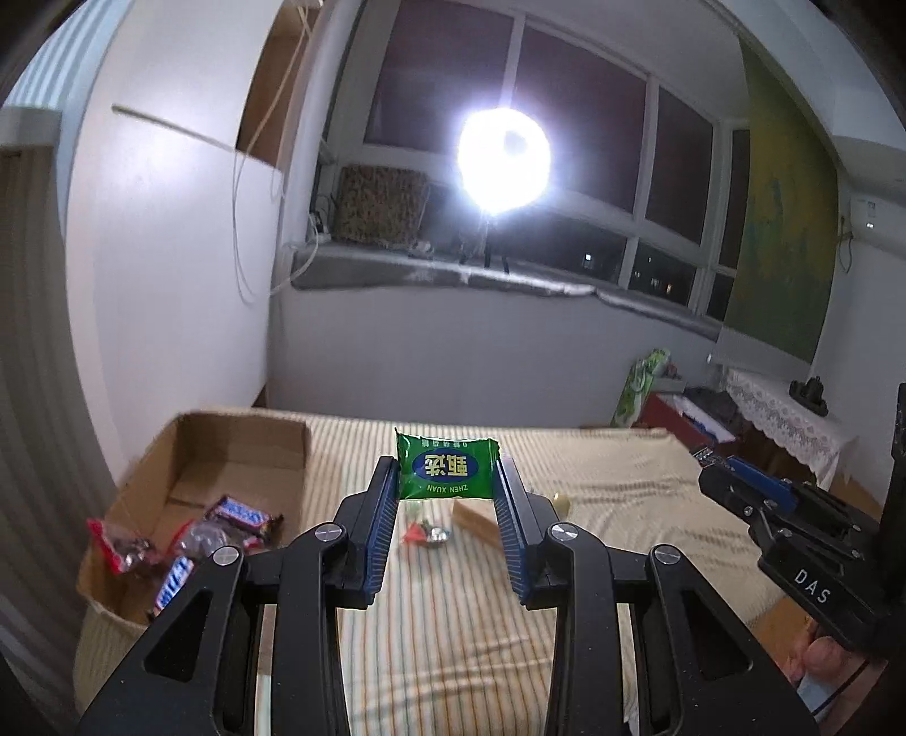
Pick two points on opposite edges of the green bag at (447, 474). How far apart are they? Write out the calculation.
Real size ≈ 2.1 cm
Edges: (447, 439), (447, 497)
Apparent size = 497 − 439 = 58 px
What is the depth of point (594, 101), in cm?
130.3
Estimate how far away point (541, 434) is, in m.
0.523
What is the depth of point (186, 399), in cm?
38.4
